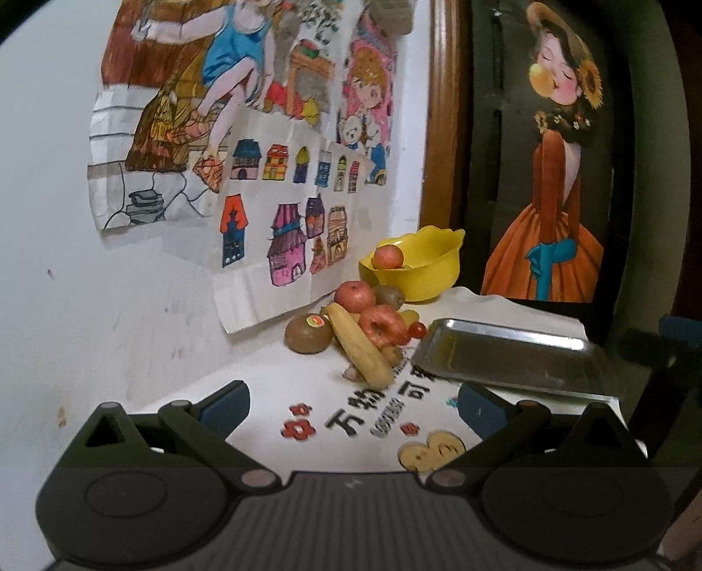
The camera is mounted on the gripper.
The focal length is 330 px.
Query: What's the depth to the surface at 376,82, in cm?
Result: 56.7 cm
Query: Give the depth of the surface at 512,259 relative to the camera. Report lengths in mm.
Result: 1031 mm
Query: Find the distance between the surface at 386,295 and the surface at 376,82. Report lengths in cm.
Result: 45.0 cm
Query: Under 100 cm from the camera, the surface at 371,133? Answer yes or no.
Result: yes
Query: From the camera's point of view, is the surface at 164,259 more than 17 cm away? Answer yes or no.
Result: yes
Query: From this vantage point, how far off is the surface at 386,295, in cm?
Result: 59.4 cm
